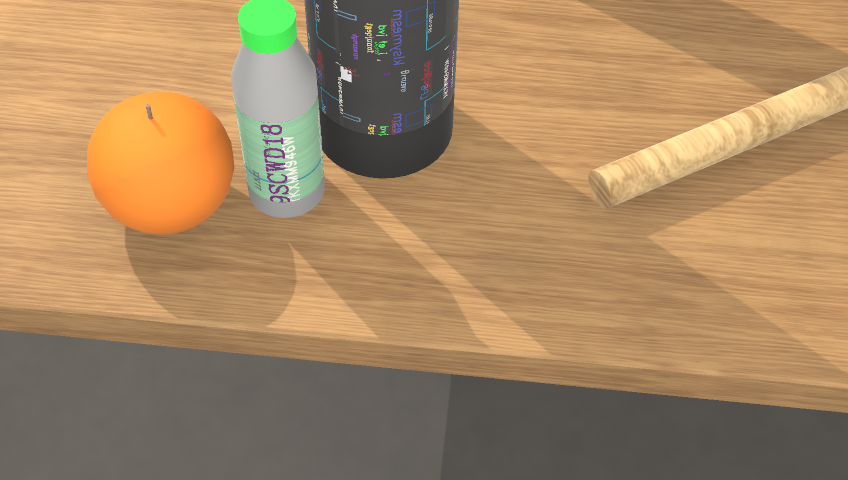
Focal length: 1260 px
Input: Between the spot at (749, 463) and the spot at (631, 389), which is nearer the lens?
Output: spot at (631, 389)
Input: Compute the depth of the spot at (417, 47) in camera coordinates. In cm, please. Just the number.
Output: 69.4
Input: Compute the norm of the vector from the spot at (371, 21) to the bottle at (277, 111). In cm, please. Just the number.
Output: 7.0
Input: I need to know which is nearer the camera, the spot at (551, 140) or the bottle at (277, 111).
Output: bottle at (277, 111)
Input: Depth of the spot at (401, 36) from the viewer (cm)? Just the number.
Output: 68.3
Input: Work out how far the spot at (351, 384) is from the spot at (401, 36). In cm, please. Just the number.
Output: 85.5
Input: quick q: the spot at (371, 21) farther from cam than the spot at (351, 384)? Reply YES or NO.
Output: NO
